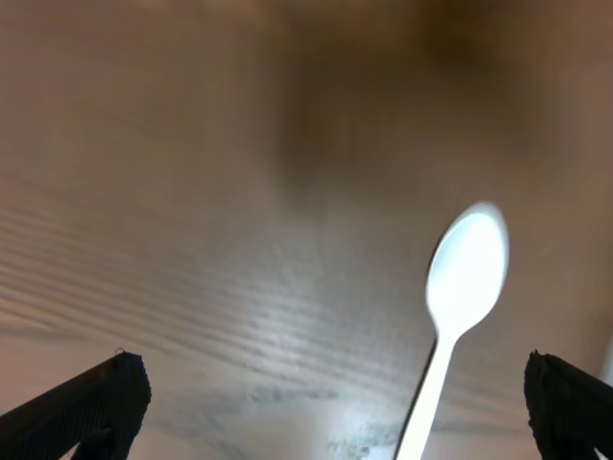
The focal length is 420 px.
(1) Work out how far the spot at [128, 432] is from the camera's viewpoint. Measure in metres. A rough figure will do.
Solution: 0.09 m
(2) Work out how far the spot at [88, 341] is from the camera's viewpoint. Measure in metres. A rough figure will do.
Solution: 0.23 m
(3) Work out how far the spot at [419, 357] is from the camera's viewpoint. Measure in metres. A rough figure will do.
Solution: 0.22 m
